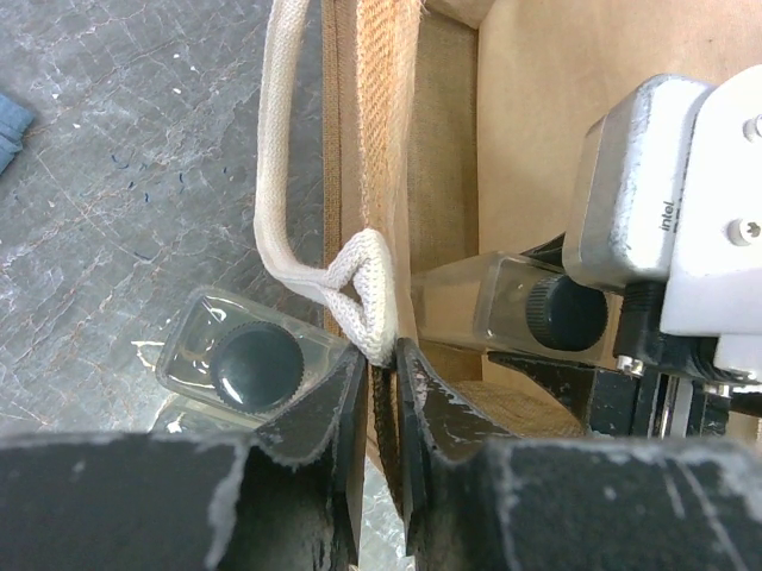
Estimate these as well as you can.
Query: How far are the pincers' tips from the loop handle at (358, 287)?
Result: 2.6 centimeters away.
